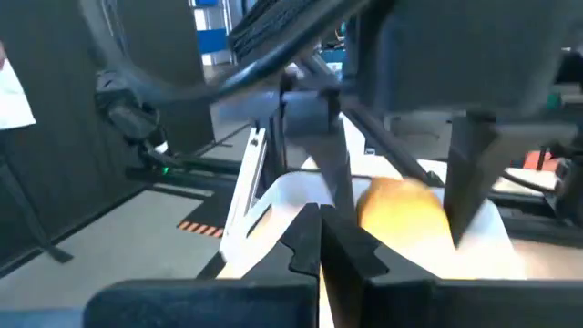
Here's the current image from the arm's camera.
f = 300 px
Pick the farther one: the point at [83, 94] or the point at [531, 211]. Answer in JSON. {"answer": "point at [83, 94]"}
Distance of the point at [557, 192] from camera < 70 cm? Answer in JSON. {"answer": true}
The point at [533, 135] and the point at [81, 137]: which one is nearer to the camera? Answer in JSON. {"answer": "point at [533, 135]"}
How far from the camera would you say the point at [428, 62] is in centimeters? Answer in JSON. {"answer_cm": 7.7}
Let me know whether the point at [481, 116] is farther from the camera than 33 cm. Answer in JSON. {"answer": false}
